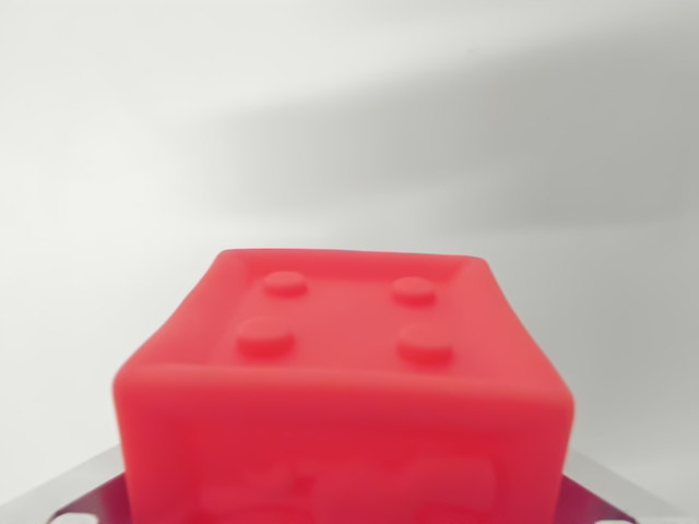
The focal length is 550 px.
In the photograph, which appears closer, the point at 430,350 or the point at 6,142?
the point at 430,350

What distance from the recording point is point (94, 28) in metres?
0.222

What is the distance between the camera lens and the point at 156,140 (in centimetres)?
23.4

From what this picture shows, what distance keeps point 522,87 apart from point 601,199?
60 millimetres

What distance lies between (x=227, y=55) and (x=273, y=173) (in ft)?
0.164

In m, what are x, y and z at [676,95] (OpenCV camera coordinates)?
(0.131, -0.069, 0.229)

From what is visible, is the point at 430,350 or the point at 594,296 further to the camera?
the point at 594,296

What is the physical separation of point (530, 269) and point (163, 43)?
0.182 meters

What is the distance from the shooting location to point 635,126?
23.2 centimetres

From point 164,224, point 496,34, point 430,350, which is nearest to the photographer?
point 430,350

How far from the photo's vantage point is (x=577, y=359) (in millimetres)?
263

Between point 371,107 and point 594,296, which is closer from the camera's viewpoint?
point 371,107

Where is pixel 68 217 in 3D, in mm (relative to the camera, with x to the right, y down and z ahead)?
(-127, -20, 244)

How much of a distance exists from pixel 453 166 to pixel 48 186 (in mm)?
174

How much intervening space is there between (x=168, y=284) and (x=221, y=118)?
7.9 cm

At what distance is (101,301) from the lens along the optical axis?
255 millimetres

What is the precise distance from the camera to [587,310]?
0.255 meters

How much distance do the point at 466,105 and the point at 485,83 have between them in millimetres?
11

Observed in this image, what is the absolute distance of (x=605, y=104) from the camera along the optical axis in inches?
9.04

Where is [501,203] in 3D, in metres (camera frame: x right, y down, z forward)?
(0.063, -0.026, 0.242)

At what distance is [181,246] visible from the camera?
24.8cm

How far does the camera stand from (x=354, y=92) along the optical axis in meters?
0.229

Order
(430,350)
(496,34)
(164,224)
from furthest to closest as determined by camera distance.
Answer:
1. (164,224)
2. (496,34)
3. (430,350)
